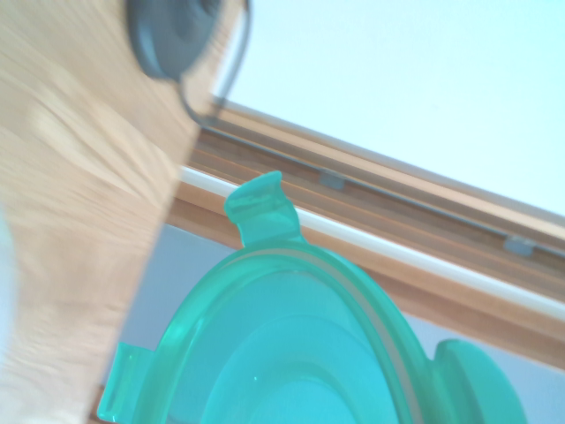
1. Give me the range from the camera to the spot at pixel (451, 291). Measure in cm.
Approx. 97.1 centimetres
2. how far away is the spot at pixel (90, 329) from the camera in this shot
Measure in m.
Approx. 0.538 metres
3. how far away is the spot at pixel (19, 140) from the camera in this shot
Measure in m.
Approx. 0.342 metres
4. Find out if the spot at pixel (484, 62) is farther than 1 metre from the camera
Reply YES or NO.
NO
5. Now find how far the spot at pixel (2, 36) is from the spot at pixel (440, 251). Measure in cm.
Approx. 75.2 centimetres
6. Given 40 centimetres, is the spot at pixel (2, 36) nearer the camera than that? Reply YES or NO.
YES
